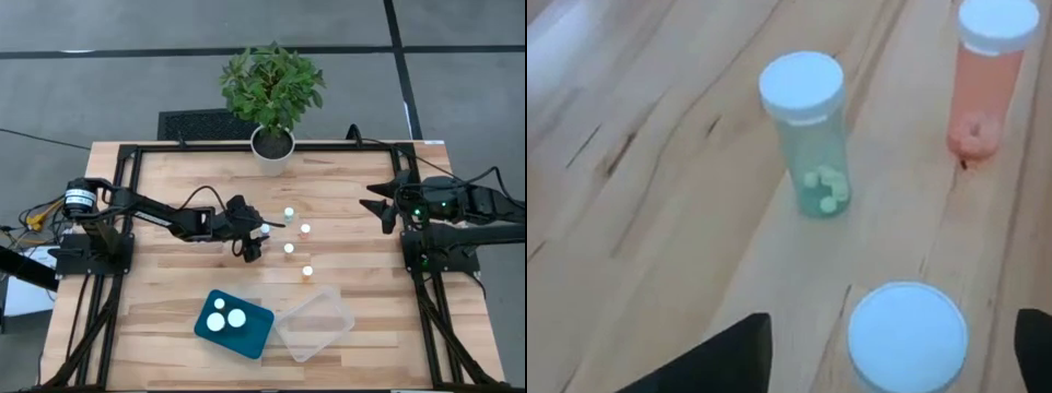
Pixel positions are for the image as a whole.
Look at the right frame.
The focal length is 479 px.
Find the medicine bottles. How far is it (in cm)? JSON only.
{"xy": [908, 346], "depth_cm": 10.2}
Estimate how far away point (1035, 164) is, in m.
0.20
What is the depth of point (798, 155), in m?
0.16
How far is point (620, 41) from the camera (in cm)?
26.8
